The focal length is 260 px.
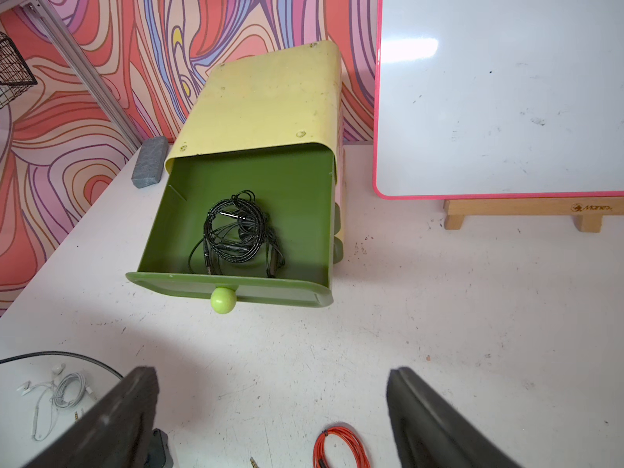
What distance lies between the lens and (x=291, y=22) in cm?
48.1

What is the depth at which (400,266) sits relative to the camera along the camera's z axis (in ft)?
1.371

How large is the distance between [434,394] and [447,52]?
384 millimetres

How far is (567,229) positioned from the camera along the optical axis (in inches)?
16.43

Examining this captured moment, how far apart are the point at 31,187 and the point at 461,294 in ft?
2.937

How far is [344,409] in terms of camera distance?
1.065ft

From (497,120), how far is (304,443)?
439mm

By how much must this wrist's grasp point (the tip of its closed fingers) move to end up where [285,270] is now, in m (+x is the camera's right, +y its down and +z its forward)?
(-0.017, -0.014, 0.183)

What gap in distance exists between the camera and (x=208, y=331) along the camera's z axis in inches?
15.70

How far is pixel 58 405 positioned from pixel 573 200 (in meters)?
0.774

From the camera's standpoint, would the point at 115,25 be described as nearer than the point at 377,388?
No

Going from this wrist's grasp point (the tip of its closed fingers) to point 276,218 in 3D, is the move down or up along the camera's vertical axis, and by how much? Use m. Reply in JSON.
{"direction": "up", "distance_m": 0.067}

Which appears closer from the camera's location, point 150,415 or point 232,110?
point 150,415

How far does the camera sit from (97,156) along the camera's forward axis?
67.1cm

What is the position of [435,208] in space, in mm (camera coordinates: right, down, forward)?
(201, -39, 468)

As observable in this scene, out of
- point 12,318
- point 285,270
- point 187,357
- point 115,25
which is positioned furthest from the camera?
point 115,25

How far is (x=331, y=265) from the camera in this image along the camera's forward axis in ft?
0.766

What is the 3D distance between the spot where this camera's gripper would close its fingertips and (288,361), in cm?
29.1

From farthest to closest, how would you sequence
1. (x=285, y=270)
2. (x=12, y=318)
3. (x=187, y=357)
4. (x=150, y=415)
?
(x=12, y=318) > (x=187, y=357) > (x=285, y=270) > (x=150, y=415)

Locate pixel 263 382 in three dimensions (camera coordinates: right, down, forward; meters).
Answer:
(-0.068, 0.187, 0.350)

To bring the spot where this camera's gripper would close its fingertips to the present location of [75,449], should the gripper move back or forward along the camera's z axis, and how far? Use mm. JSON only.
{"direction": "back", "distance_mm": 41}

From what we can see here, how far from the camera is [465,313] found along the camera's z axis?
370 mm

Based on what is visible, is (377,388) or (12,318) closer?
(377,388)

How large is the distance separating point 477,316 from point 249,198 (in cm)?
32.4

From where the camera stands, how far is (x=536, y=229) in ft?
1.387

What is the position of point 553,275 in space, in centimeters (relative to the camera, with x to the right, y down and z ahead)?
(30.7, 5.0, 38.5)

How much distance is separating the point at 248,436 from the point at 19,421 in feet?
1.259
